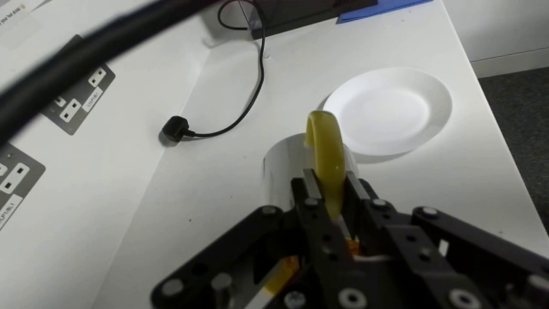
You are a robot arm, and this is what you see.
i need the depth for the point at (75, 293)
No need to be exact. Spell it out. Forty-two centimetres
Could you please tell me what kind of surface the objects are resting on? They are resting on a plain white tabletop or counter.
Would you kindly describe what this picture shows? A black robotic gripper holds a curved yellow object above a white surface, with a white plate, a white cylindrical container and a black cable with a plug nearby.
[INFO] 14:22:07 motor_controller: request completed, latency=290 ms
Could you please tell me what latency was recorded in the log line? The recorded latency was 290 ms.
Please compare the white plate at (388, 111) and the black plug at (175, 128) and say which is nearer to the camera. The white plate
Figure out whether the point at (325, 155) or the point at (295, 41) is nearer the camera. The point at (325, 155)
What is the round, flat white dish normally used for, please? Serving or holding food
